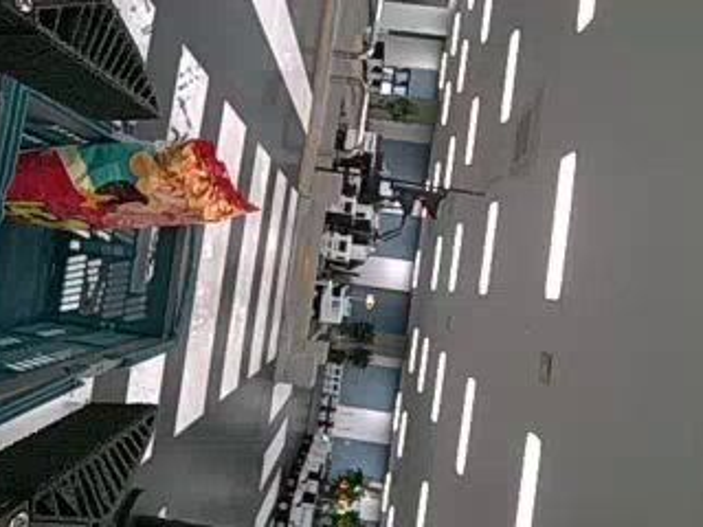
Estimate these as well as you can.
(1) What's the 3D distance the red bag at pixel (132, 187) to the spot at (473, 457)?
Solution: 6.27m
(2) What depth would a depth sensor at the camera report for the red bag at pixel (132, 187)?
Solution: 0.35m
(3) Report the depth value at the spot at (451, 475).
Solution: 6.84m
